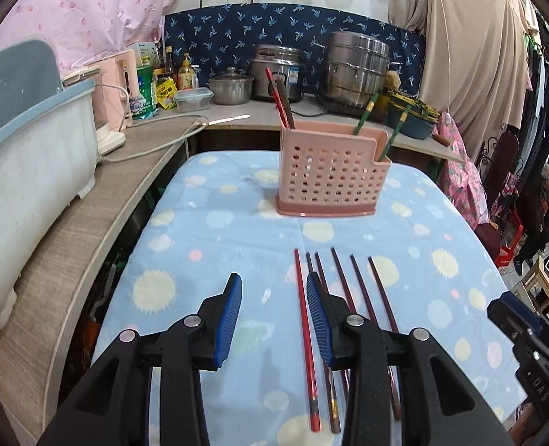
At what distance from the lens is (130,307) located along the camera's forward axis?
0.227 meters

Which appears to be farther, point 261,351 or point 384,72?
point 384,72

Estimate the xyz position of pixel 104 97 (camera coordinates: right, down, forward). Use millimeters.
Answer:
(-454, -333, 397)

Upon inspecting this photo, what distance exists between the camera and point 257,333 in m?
0.226

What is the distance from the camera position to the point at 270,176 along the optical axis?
46.9cm

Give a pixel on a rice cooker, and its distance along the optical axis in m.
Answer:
(278, 71), 0.765 m

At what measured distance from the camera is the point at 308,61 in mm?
960

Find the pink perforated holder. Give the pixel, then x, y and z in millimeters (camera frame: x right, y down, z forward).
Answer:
(329,172), at (83, -76, 324)

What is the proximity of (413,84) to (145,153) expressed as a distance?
1294 millimetres

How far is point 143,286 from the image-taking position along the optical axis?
9.93 inches

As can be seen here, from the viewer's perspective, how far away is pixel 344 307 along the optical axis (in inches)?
3.50

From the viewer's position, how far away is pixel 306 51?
0.912 metres

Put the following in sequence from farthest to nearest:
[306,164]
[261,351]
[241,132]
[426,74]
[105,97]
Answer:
[426,74] → [241,132] → [105,97] → [306,164] → [261,351]

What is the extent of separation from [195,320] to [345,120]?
87.1cm

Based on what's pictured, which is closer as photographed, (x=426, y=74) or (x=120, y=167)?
(x=120, y=167)

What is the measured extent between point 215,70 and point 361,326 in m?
1.327

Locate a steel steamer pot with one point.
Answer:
(356,70)

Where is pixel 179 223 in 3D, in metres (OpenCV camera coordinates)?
(-0.155, 0.002, 0.344)

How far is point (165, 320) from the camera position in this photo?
0.223 metres

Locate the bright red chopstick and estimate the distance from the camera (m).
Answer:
(303, 322), 0.237 m

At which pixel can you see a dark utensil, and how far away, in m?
(283, 98), 0.291 m

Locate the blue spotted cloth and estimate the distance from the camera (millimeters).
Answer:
(214, 238), 327 millimeters

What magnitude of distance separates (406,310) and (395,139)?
2.166 ft
